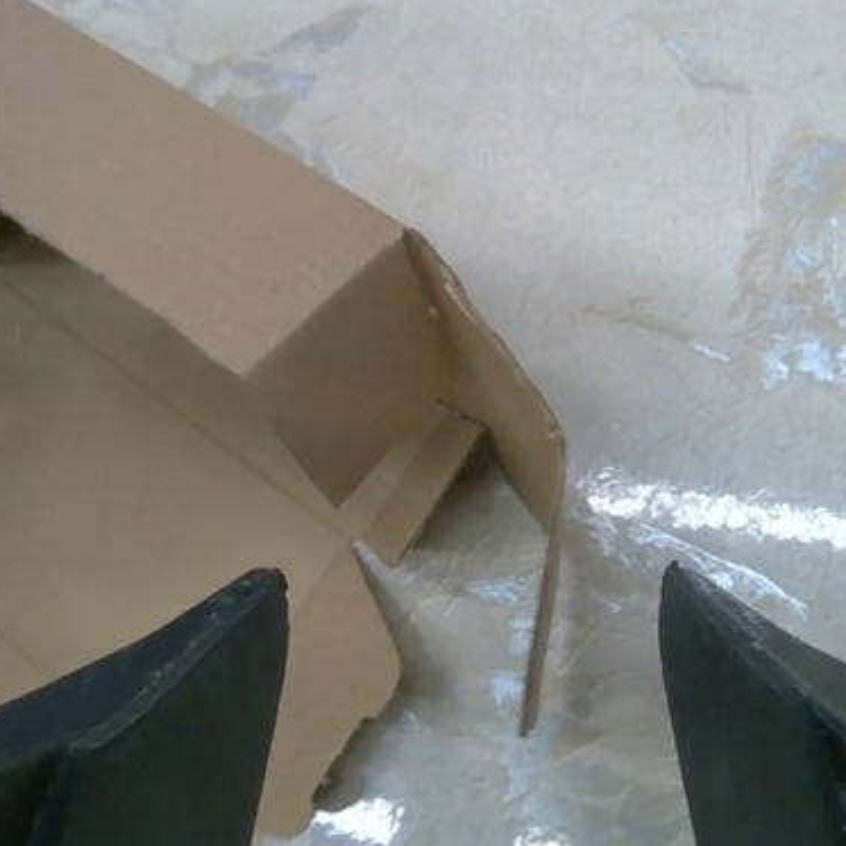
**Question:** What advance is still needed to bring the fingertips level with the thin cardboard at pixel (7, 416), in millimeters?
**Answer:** around 128 mm

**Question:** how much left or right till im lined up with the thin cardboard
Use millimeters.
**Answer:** left 158 mm

